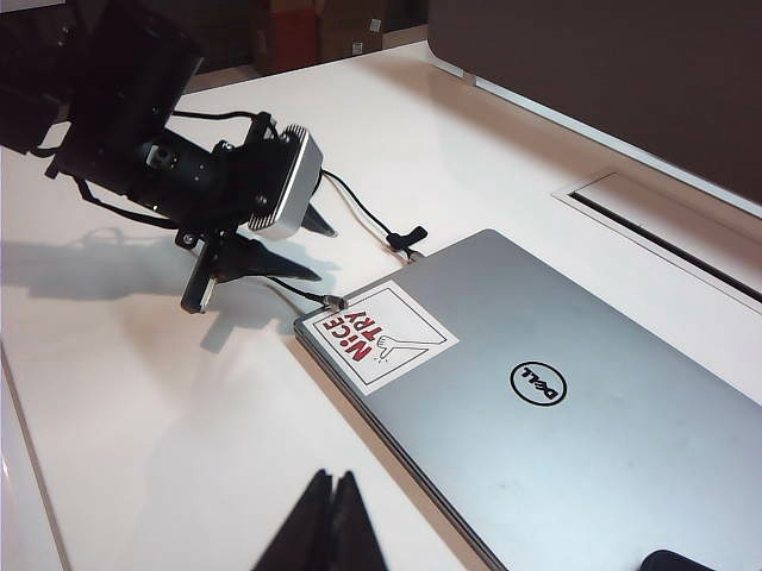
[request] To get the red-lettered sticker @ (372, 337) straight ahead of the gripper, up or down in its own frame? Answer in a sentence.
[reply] It's down in the gripper's frame.
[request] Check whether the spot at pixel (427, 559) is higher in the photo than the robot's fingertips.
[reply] No.
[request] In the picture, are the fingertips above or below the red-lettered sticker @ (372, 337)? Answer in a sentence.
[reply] In the picture, the fingertips are below the red-lettered sticker @ (372, 337).
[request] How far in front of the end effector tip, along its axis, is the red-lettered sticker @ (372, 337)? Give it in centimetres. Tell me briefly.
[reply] 28 cm.
